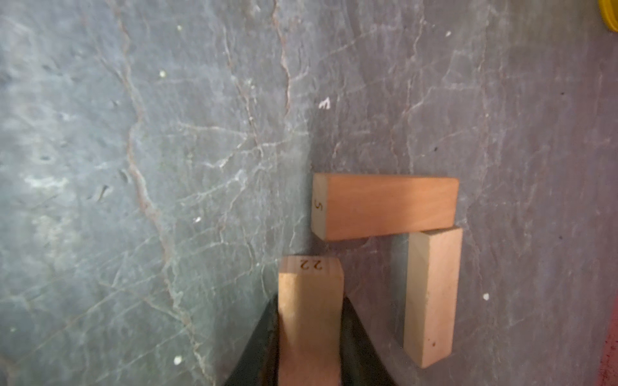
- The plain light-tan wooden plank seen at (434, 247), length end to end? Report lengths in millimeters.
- about 76 millimeters
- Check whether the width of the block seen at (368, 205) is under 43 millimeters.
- yes
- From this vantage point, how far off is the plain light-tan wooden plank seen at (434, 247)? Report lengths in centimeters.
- about 11.4 centimeters
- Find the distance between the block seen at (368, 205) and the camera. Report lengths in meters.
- about 0.093 meters
